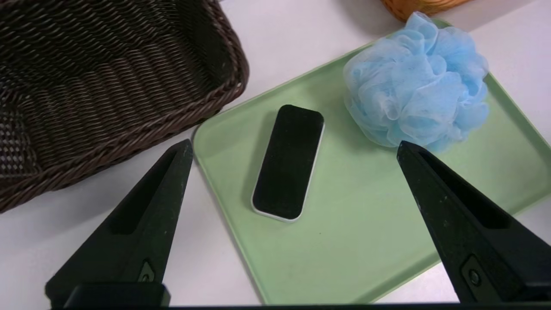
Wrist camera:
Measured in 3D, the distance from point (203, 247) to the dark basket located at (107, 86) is 241 mm.
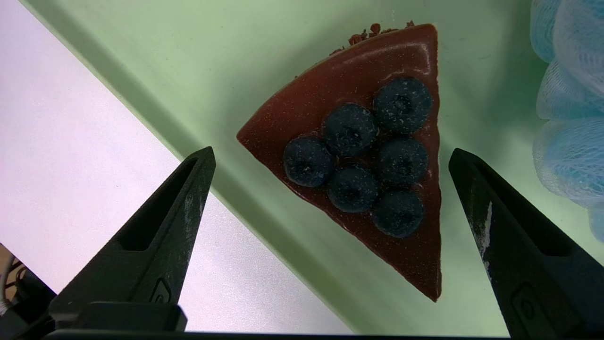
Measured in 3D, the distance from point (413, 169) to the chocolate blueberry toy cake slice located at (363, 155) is 16 mm.
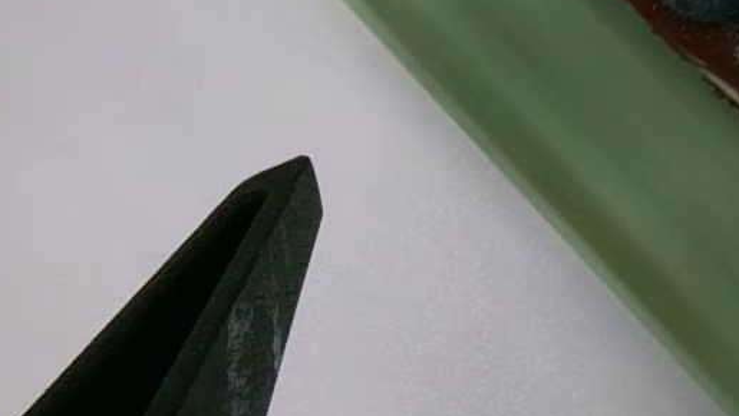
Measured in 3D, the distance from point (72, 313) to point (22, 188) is 30 mm.
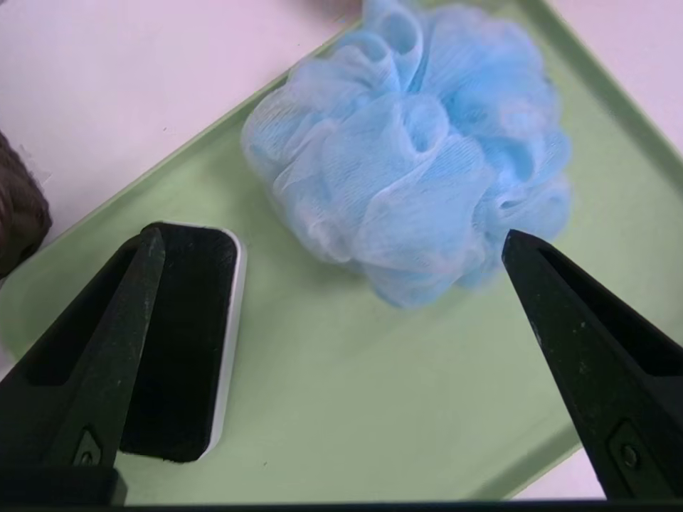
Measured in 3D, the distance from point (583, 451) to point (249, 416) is 188 mm.
